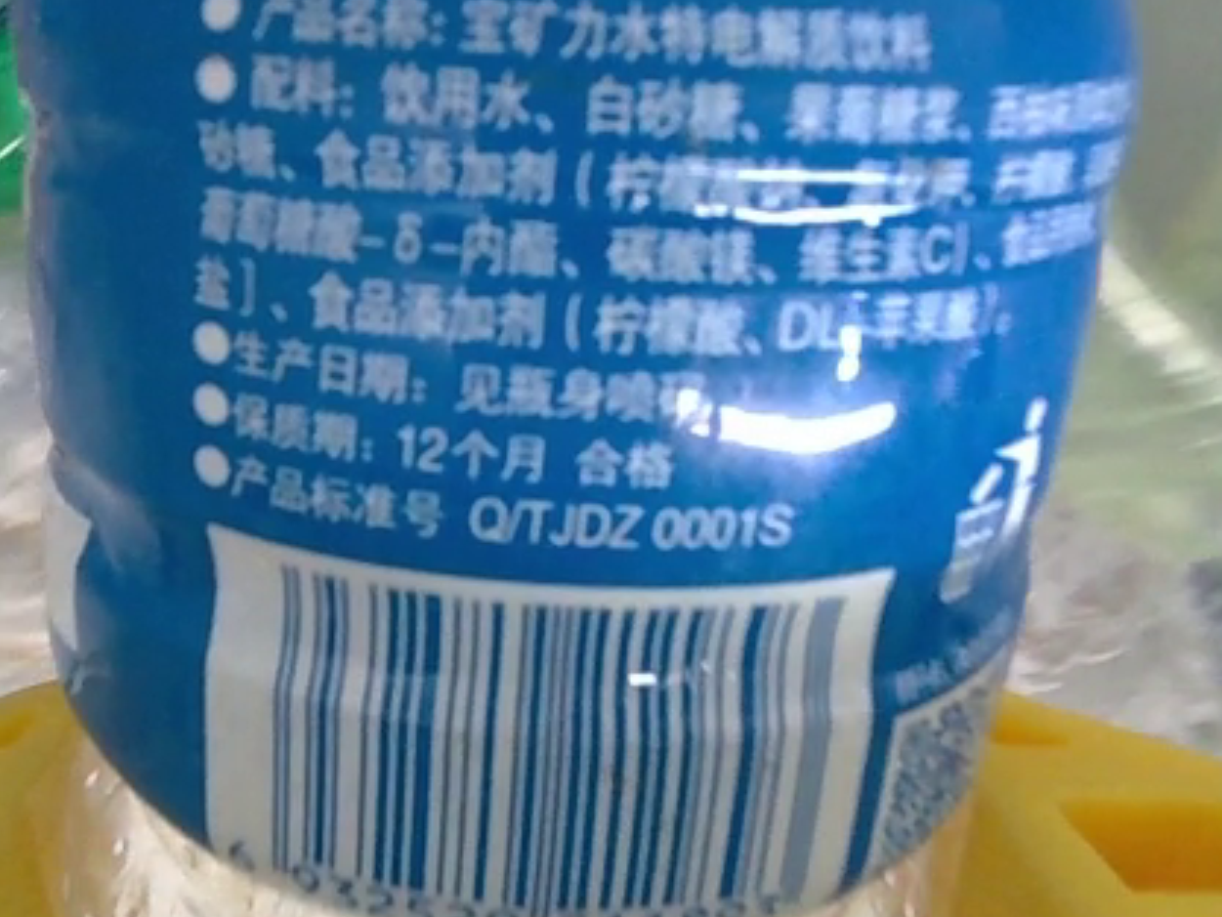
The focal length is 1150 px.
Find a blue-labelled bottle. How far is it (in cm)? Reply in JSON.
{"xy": [575, 60], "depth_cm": 5.2}
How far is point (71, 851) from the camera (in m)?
0.077
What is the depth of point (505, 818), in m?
0.057
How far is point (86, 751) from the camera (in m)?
0.079
